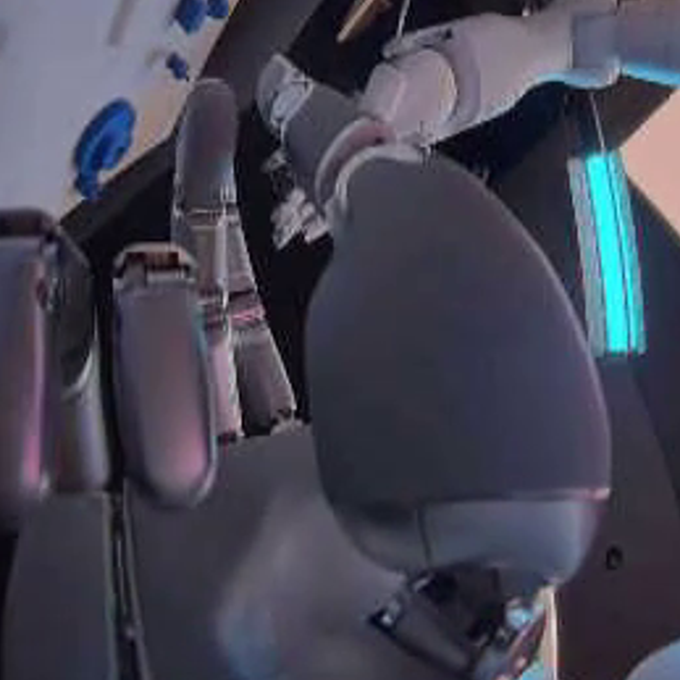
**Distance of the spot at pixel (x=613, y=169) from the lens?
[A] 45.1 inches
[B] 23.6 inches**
B

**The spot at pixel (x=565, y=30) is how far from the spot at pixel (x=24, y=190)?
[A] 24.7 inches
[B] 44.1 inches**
A

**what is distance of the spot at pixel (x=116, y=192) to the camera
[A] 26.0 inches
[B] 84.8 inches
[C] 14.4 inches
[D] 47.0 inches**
C

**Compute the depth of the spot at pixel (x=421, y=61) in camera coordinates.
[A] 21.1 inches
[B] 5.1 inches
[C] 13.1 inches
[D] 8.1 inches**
C

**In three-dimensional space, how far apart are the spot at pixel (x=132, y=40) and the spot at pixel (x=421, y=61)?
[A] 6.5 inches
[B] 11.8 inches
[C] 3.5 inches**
B

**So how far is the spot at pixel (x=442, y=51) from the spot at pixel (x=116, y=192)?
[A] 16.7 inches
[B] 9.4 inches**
A

